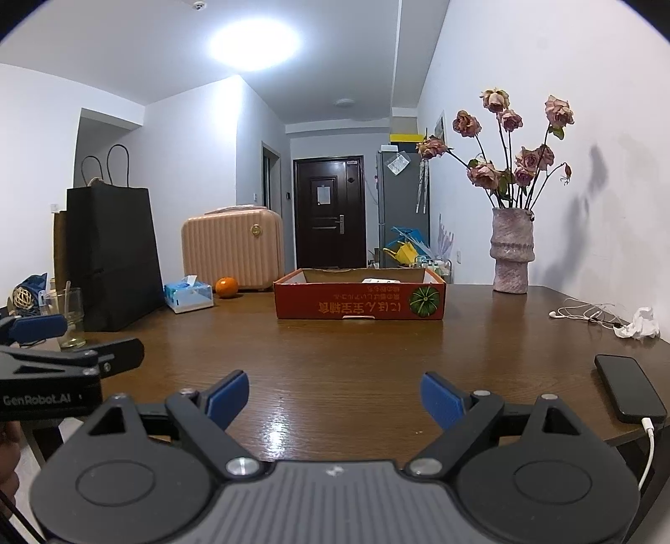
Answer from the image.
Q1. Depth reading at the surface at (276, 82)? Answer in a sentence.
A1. The camera is 2.84 meters from the surface at (276, 82).

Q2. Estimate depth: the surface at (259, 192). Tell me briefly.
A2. About 3.48 meters.

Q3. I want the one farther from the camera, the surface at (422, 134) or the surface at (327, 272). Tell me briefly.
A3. Looks like the surface at (422, 134).

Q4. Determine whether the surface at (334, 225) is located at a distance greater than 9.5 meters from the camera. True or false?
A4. False

